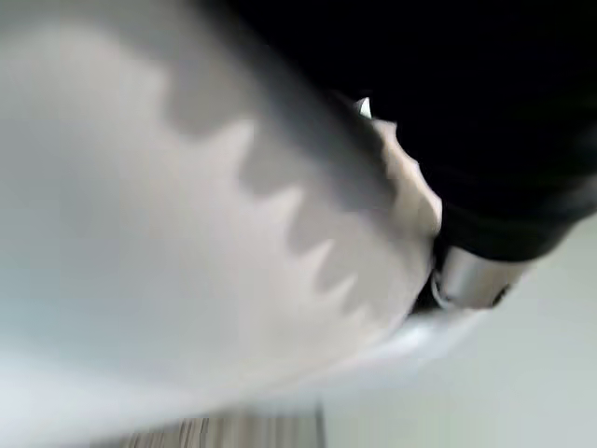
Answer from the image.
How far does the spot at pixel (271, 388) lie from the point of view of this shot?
Approx. 7.8 centimeters
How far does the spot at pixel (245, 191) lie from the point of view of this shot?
Approx. 5.6 centimeters
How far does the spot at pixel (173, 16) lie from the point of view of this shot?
Approx. 4.5 centimeters
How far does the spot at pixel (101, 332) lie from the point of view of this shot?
Approx. 5.1 centimeters
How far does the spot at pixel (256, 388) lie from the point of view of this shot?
Approx. 7.5 centimeters
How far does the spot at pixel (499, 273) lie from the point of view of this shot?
Approx. 8.2 centimeters
